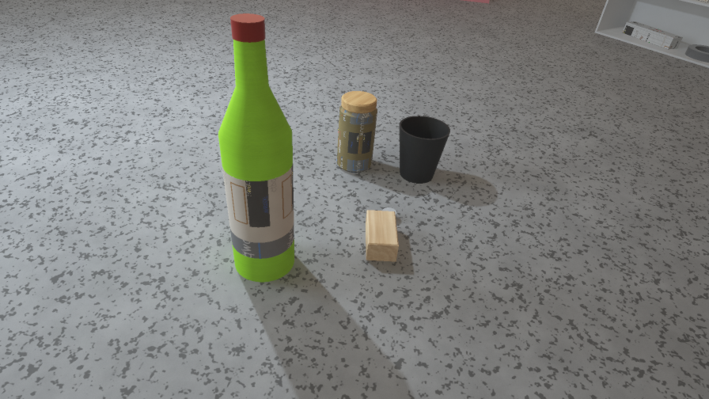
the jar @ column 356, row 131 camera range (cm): 70.4
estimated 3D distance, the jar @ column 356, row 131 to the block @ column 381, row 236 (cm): 20.1
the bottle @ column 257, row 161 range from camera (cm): 44.4
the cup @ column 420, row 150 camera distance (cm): 69.7
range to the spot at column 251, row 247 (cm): 51.3
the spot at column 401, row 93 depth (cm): 104.6
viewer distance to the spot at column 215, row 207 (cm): 65.7
